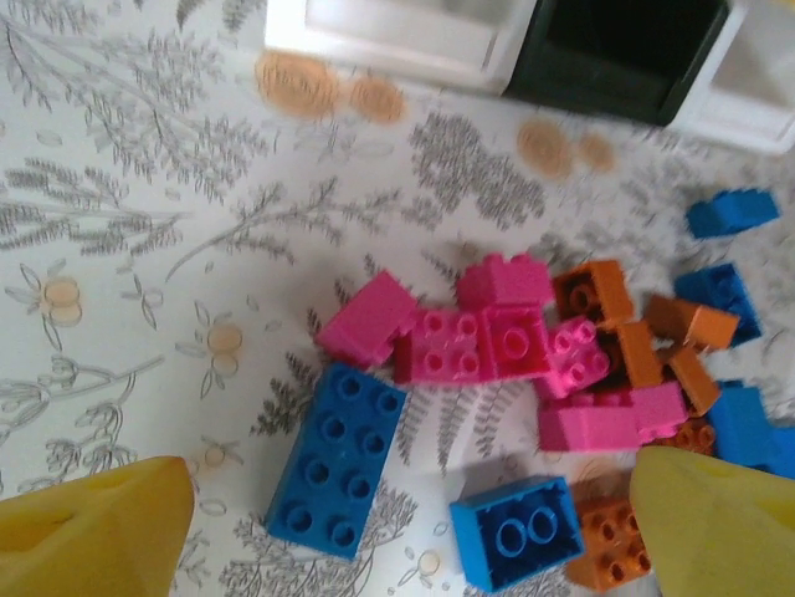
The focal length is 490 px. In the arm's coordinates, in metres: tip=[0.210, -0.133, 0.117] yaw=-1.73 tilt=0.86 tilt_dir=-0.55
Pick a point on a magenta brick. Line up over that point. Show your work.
Magenta brick: at (357, 336)
Spot straight below the gripper: (312, 471)
Error right in the picture ≈ 0.013 m
Error up in the picture ≈ 0.047 m
Picture right, in the arm's axes = (cos(yaw), sin(yaw)) = (cos(-1.73), sin(-1.73)) = (-0.159, -0.987)
Picture up, in the arm's axes = (-sin(yaw), cos(yaw)) = (0.987, -0.159)
Move = error right · picture right + error up · picture up = 0.013 · (-0.159, -0.987) + 0.047 · (0.987, -0.159) = (0.044, -0.020) m
Goal = tip + move = (0.210, -0.133) + (0.044, -0.020) = (0.254, -0.153) m
Length of the move = √(0.044² + (-0.020)²) = 0.048 m
Lined up before moving (within 0.02 m)? 0.048 ≥ 0.02, so no
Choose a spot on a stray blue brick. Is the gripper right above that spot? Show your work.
Stray blue brick: at (733, 212)
Spot straight below the gripper: (312, 471)
Error right in the picture ≈ 0.253 m
Error up in the picture ≈ 0.145 m
Picture right, in the arm's axes = (cos(yaw), sin(yaw)) = (cos(-1.73), sin(-1.73)) = (-0.159, -0.987)
Picture up, in the arm's axes = (-sin(yaw), cos(yaw)) = (0.987, -0.159)
Move = error right · picture right + error up · picture up = 0.253 · (-0.159, -0.987) + 0.145 · (0.987, -0.159) = (0.103, -0.273) m
Goal = tip + move = (0.210, -0.133) + (0.103, -0.273) = (0.313, -0.406) m
Length of the move = √(0.103² + (-0.273)²) = 0.292 m
Lined up (within 0.02 m)? 0.292 ≥ 0.02, so no
